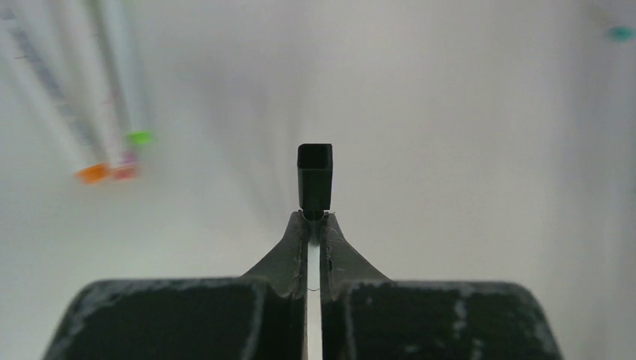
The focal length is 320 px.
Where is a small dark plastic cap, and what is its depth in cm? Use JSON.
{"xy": [314, 153], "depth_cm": 11.6}
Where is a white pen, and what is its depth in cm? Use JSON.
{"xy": [38, 84], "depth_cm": 14.6}
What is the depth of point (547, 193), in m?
0.331
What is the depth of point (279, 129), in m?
0.202
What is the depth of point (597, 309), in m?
0.380
